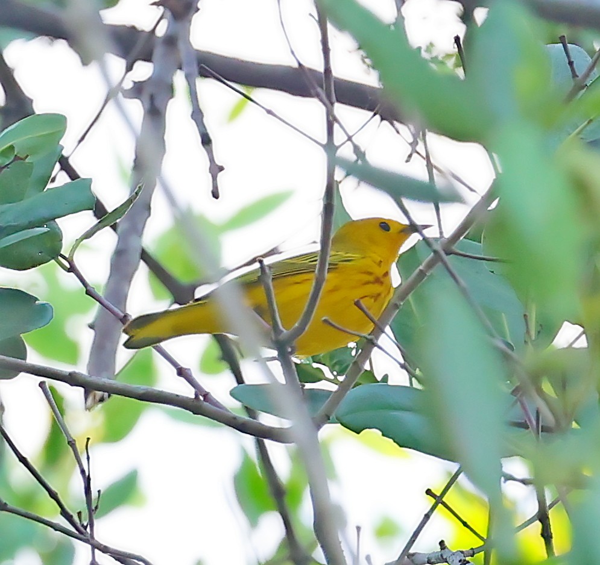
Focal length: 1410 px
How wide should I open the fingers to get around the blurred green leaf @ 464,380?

Approx. 2.3 centimetres

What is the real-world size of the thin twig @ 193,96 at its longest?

Approx. 10.0 centimetres

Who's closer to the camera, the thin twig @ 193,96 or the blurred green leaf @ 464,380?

The blurred green leaf

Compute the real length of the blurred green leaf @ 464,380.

Approx. 6.4 centimetres

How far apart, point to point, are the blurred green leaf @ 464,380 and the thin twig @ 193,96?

Approx. 36.6 centimetres

